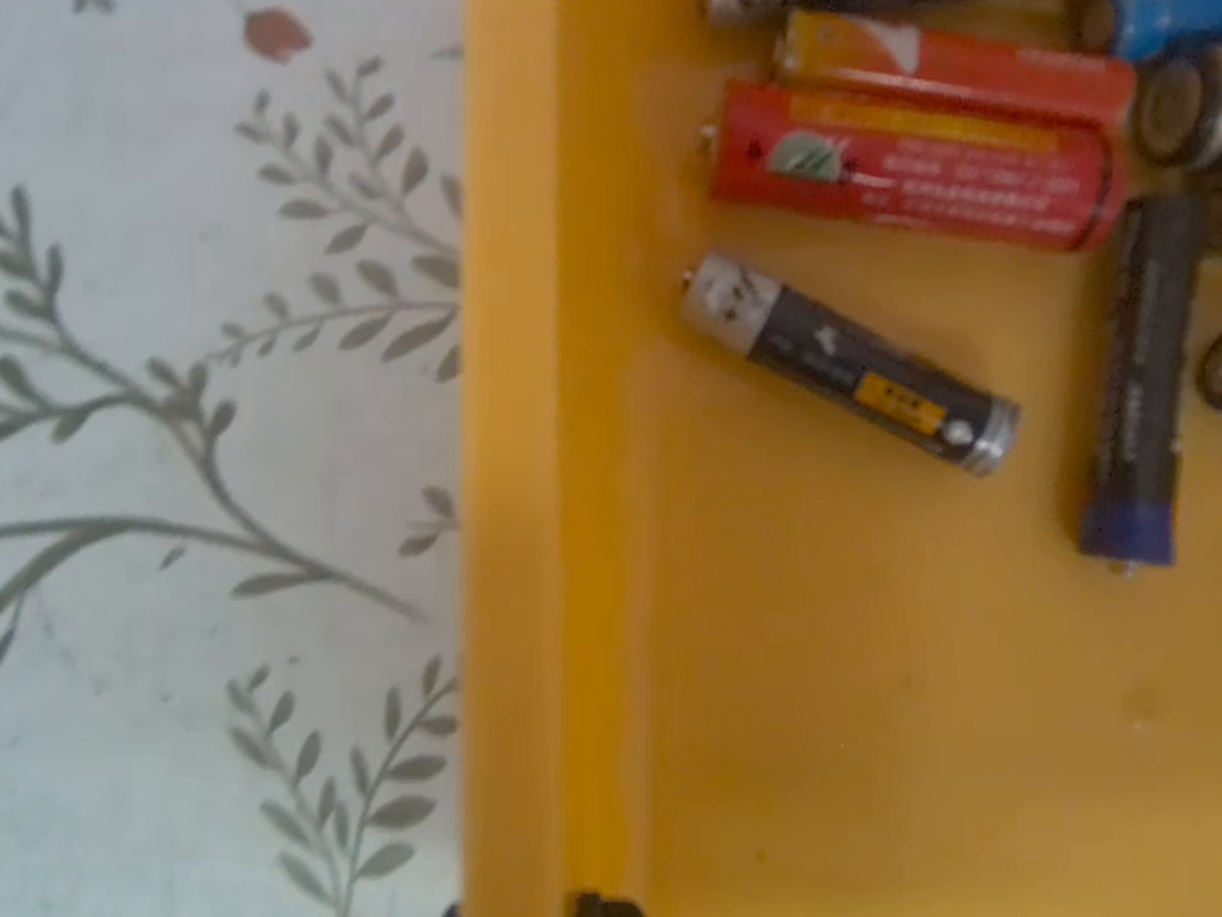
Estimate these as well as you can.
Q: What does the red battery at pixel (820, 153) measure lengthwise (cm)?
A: Roughly 5.0 cm.
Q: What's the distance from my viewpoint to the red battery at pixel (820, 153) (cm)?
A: 10.7 cm from the camera.
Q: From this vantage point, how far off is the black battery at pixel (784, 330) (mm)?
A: Somewhere near 109 mm.
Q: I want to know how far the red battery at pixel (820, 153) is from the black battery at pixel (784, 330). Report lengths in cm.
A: Roughly 2.0 cm.
